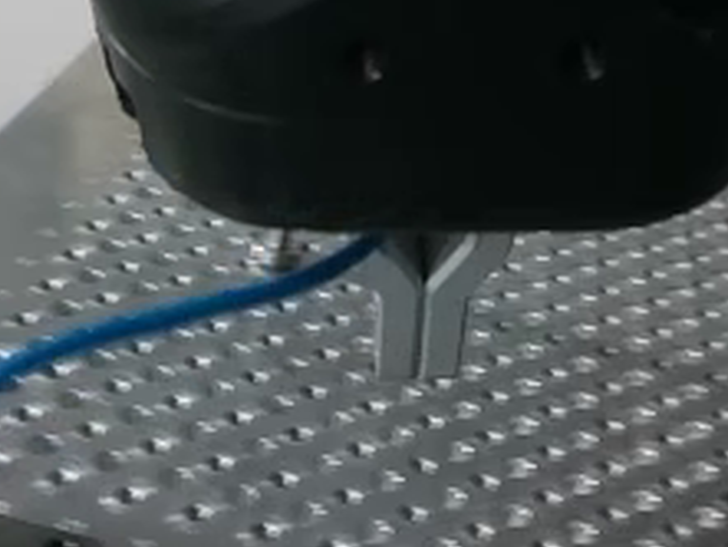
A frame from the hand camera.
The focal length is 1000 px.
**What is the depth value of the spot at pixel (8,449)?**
Around 289 mm

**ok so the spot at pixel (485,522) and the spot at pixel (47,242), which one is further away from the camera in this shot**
The spot at pixel (47,242)

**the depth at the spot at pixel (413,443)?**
Around 319 mm

